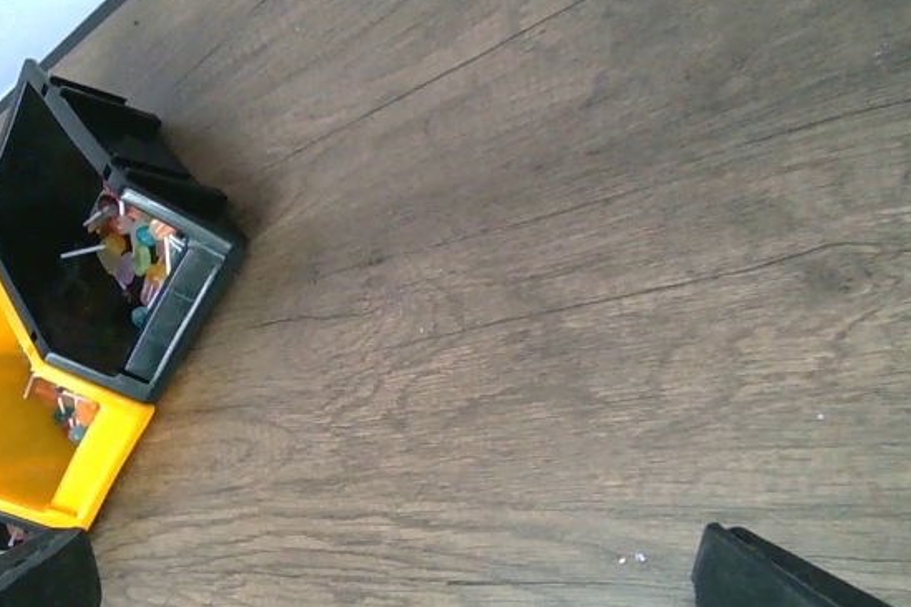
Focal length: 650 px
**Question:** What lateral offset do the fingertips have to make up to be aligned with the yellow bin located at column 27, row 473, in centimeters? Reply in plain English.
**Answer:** 24.6 cm left or so.

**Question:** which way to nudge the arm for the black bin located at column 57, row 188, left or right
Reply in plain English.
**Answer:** I'd say left.

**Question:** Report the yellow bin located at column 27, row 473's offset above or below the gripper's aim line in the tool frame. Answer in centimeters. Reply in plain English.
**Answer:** Shift 19.8 cm down.

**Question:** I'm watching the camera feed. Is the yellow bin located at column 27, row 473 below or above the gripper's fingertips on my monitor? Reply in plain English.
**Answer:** The yellow bin located at column 27, row 473 appears above the gripper's fingertips in the shot.

